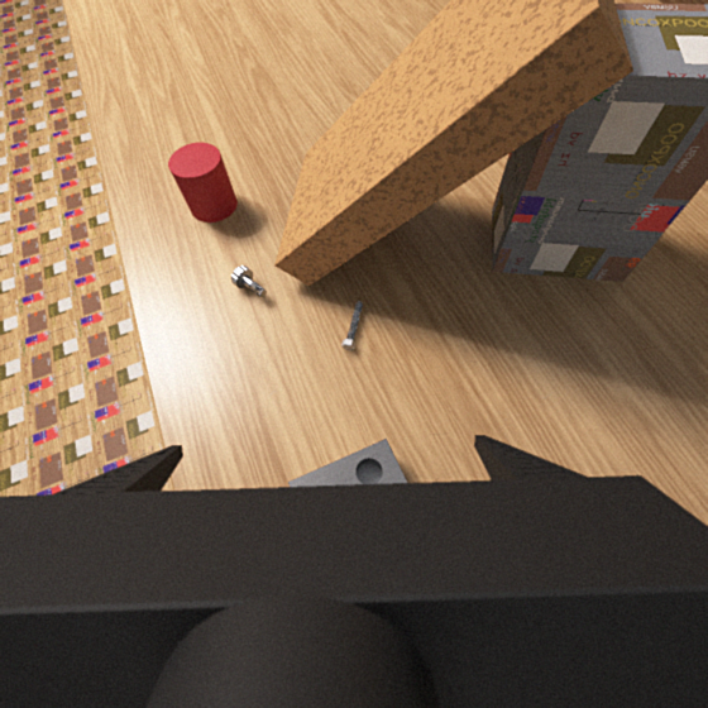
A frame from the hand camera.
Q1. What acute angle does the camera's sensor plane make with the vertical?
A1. Roughly 62°.

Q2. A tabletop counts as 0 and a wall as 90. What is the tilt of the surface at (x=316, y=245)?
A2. Roughly 90°.

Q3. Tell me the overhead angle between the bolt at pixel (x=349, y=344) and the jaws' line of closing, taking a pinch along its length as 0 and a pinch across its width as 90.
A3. Roughly 75°.

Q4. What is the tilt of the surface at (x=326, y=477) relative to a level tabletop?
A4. Roughly 0°.

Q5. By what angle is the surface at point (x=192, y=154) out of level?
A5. Roughly 0°.

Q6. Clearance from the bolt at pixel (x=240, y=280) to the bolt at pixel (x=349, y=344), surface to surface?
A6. Roughly 8 cm.

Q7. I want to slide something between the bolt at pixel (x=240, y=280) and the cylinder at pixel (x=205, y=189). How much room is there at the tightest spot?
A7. Roughly 8 cm.

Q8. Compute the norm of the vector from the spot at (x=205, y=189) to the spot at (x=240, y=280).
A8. Roughly 9 cm.

